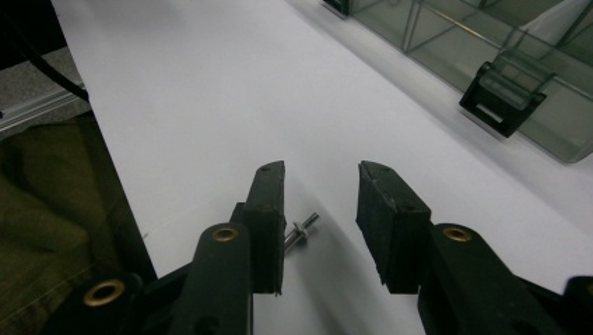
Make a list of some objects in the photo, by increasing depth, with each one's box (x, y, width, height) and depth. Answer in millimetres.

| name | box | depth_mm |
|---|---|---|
| clear plastic organizer box | [326, 0, 267, 162] | 112 |
| metal screw | [284, 212, 35, 42] | 119 |
| olive green cloth | [0, 116, 154, 219] | 211 |

